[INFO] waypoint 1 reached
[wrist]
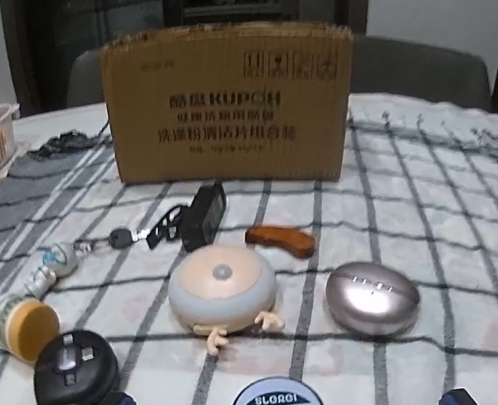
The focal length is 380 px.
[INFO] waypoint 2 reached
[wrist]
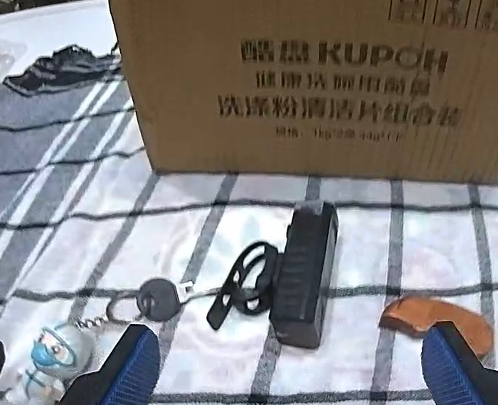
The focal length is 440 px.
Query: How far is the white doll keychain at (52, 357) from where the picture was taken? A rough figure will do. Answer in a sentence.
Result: From where the picture was taken, the white doll keychain at (52, 357) is about 7 inches away.
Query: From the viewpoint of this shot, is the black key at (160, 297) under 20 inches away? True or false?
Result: true
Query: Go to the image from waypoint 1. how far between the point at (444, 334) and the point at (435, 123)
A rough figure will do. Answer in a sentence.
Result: The 3D distance between the point at (444, 334) and the point at (435, 123) comes to 18 inches.
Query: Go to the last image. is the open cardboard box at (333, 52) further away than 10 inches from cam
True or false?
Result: false
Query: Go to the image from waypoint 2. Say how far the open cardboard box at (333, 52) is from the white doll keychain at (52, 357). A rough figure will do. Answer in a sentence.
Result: A straight line from the open cardboard box at (333, 52) to the white doll keychain at (52, 357) would be 8 inches long.
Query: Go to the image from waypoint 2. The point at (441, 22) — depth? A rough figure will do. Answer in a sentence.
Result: The point at (441, 22) lies at roughly 7 inches from the camera.
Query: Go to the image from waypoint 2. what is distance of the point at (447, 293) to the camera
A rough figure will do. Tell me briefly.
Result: The point at (447, 293) sits 8 inches from the camera.
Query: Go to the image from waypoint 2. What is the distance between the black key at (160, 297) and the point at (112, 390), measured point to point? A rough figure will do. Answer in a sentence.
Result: A straight line from the black key at (160, 297) to the point at (112, 390) would be 5 inches long.
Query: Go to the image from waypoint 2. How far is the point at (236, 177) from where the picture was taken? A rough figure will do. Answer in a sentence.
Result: Measured from the camera, the point at (236, 177) is 11 inches away.
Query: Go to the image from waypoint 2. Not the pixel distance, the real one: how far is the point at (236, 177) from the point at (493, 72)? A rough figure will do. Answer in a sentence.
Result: Taking depth into account, the point at (236, 177) and the point at (493, 72) are 6 inches apart.
